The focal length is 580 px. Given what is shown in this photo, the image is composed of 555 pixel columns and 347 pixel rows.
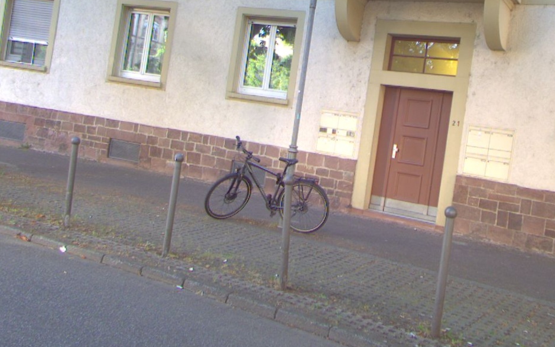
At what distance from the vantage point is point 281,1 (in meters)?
11.3

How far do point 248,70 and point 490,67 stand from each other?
5140 millimetres

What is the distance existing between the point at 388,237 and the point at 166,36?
6.53m

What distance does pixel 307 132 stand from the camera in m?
11.0

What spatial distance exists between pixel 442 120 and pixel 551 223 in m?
2.44

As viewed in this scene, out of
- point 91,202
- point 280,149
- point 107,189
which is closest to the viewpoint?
point 91,202

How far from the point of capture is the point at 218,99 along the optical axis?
1191 centimetres

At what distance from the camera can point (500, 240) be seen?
9.06 metres

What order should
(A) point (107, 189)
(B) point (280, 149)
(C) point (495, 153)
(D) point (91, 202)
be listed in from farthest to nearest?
(B) point (280, 149), (A) point (107, 189), (C) point (495, 153), (D) point (91, 202)

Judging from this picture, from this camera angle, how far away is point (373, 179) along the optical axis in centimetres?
1058

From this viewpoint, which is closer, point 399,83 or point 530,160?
point 530,160

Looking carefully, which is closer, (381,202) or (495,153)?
(495,153)

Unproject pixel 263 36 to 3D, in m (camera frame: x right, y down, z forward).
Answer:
(-0.28, -2.78, 12.24)

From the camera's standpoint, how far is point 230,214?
8446mm

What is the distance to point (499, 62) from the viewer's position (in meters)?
9.14

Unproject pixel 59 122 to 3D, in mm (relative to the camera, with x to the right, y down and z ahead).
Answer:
(-4799, -1123, 13358)

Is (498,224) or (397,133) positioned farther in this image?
(397,133)

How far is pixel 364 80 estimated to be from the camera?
34.3 ft

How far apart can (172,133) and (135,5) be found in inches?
114

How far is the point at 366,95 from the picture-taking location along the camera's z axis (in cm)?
1045

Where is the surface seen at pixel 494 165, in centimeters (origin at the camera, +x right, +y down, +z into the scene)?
(350, -13, 917)

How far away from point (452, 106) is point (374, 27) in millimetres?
2015

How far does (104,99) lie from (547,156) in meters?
9.15
